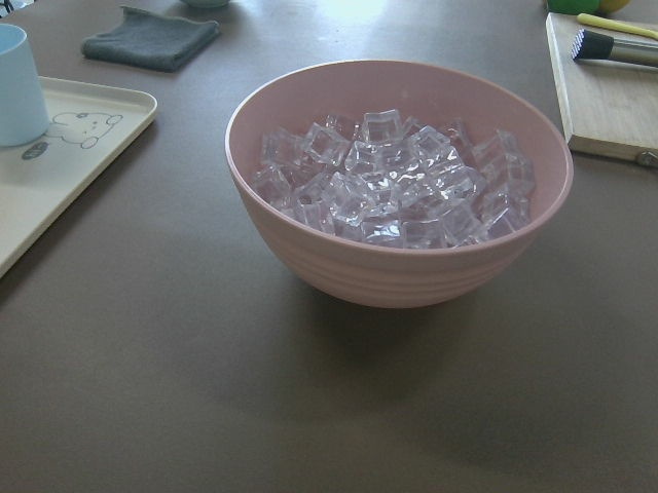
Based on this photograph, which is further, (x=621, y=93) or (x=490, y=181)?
(x=621, y=93)

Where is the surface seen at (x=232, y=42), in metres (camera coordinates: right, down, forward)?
(-0.121, -0.259, 0.598)

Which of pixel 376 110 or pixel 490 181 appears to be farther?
pixel 376 110

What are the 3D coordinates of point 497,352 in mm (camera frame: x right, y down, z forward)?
(102, 63, 290)

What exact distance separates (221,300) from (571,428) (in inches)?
8.57

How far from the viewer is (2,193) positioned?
374mm

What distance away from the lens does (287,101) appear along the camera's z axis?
338mm

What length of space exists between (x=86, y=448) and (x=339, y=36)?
0.55m

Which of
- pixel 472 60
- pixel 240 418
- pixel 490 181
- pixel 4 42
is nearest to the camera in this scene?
pixel 240 418

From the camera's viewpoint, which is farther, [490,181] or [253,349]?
[490,181]

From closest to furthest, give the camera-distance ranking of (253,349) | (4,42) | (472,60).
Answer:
(253,349) → (4,42) → (472,60)

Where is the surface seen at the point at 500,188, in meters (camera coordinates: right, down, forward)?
(0.107, -0.038, 0.299)

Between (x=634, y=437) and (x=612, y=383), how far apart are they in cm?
3.2

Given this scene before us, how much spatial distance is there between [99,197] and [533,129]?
0.33 metres

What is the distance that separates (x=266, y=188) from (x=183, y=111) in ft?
0.74

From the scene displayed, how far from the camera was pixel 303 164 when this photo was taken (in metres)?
0.34

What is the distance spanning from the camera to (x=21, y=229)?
347mm

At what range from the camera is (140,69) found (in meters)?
0.54

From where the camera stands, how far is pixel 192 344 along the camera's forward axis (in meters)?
0.29

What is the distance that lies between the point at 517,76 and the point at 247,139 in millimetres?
389

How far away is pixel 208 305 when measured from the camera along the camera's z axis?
309 millimetres

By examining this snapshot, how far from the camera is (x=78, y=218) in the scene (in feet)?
1.19

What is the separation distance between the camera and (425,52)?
0.59m
